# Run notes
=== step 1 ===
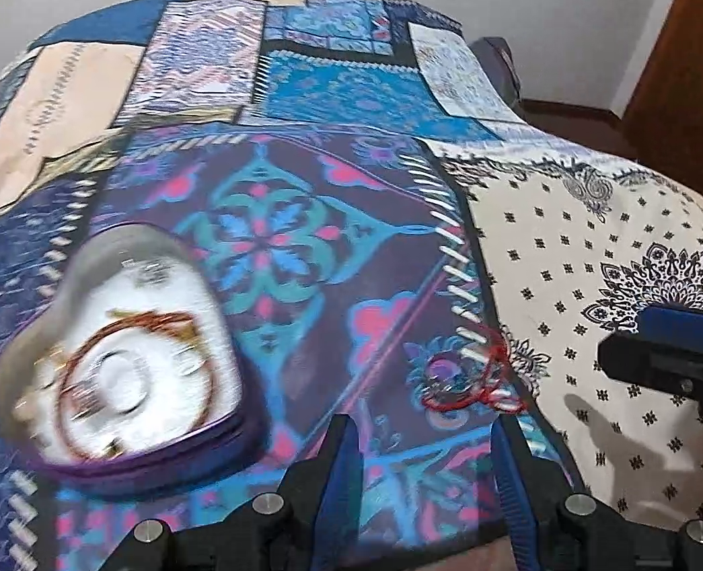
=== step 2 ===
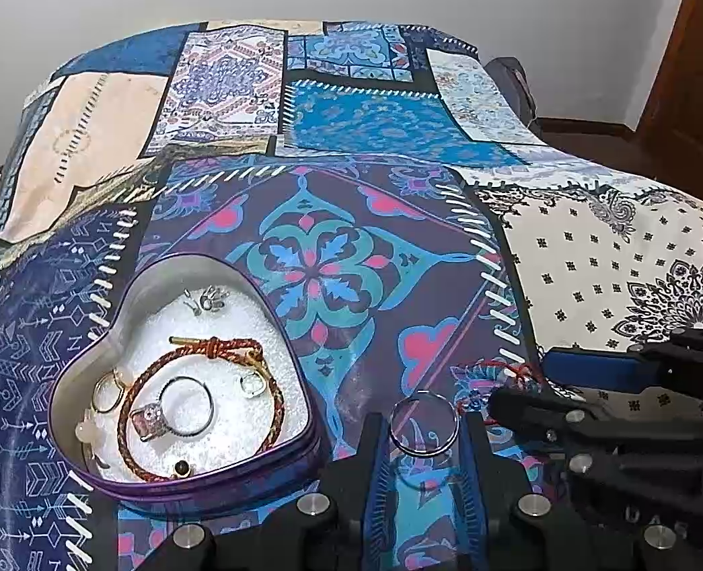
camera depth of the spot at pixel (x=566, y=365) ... 6.8 in.
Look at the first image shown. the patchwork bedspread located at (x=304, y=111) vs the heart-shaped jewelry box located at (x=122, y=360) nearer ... The heart-shaped jewelry box.
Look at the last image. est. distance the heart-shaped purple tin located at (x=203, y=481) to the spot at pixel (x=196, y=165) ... 8.8 in.
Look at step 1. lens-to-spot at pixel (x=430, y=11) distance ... 24.1 in.
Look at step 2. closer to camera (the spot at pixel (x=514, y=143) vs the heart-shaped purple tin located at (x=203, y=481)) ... The heart-shaped purple tin located at (x=203, y=481).
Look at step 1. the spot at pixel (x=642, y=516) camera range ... 4.8 in.
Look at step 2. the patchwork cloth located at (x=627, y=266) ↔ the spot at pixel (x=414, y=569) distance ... 8.9 in.
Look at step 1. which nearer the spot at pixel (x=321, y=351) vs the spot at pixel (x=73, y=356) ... The spot at pixel (x=73, y=356).
